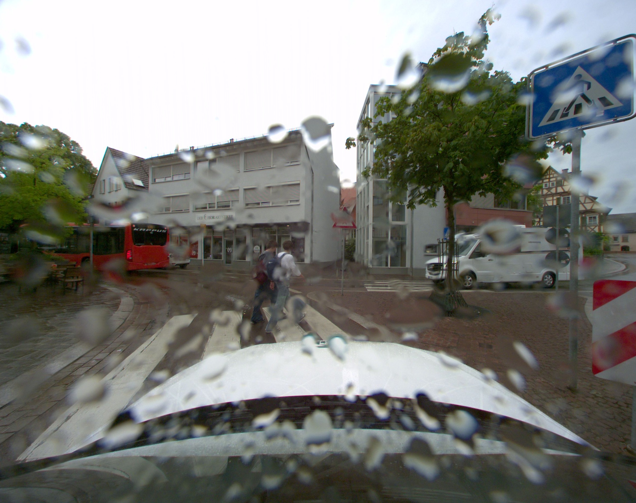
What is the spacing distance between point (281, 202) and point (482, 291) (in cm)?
1280

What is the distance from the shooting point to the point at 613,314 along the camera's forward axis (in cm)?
577

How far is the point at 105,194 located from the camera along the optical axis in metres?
25.3

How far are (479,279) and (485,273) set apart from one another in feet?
1.44

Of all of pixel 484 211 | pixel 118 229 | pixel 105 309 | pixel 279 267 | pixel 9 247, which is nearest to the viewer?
pixel 279 267

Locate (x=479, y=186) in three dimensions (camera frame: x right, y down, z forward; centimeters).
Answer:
(392, -156, 593)

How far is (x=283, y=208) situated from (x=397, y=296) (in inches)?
430

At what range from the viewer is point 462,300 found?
606 centimetres

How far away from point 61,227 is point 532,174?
17393 millimetres

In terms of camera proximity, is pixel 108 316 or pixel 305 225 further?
pixel 305 225

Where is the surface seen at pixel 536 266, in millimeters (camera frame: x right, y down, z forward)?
(9390, 691, 10433)

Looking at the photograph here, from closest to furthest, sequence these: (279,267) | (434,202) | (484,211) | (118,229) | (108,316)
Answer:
(279,267), (108,316), (434,202), (118,229), (484,211)

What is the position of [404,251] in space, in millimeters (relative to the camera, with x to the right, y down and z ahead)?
(6123, 83, 17667)

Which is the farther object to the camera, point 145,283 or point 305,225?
point 305,225

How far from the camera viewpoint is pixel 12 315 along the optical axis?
17.1 feet

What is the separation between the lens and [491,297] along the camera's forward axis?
7.60 metres

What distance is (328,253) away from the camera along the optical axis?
20.7 m

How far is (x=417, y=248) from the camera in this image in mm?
15313

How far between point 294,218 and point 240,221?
449 cm

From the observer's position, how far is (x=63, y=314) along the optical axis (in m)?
5.36

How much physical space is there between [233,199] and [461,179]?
16613 millimetres

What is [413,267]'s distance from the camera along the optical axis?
15385 mm
